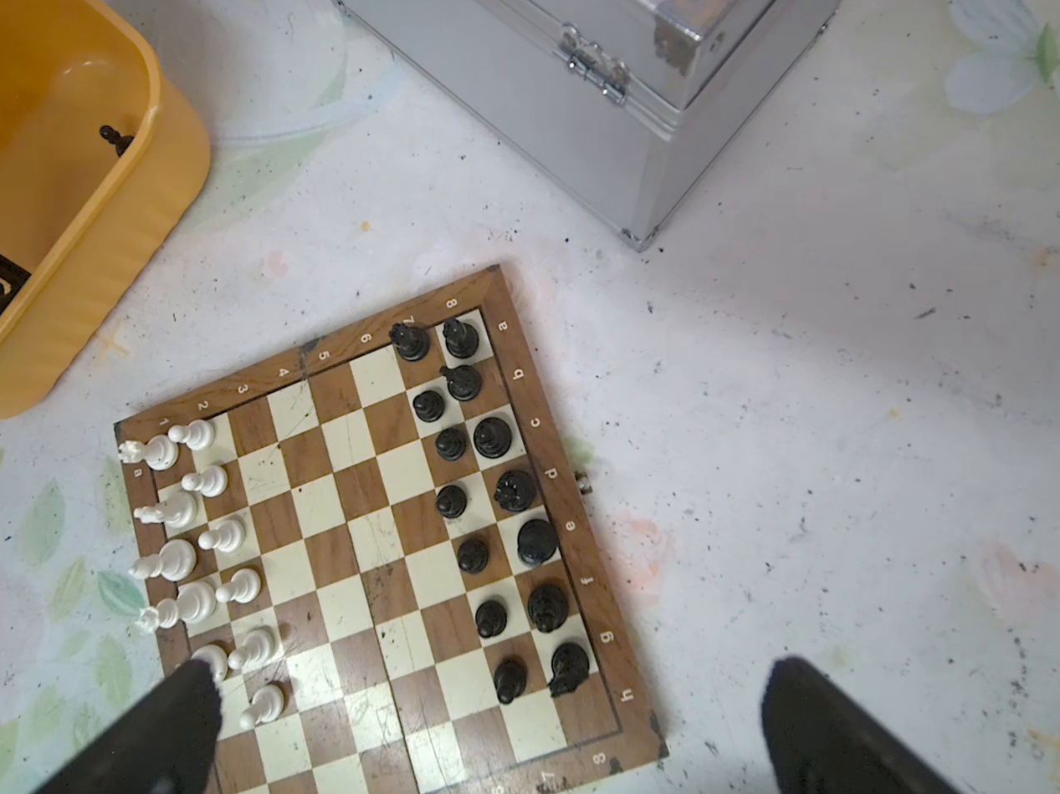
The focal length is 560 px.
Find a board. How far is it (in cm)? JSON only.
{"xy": [392, 752], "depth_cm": 27.8}
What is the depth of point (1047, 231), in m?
0.279
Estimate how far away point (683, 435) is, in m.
0.292
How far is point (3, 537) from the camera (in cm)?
34.6
